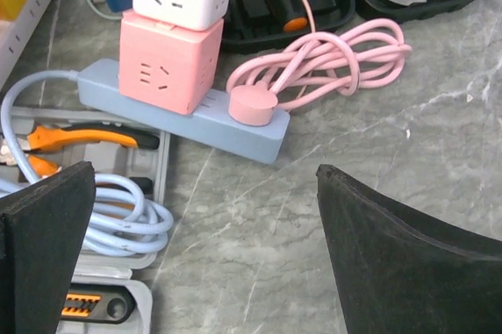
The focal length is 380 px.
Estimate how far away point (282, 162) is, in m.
0.336
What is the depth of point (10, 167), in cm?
31.4
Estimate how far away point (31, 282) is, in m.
0.100
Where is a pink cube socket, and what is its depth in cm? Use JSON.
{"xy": [168, 55], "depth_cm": 25.8}
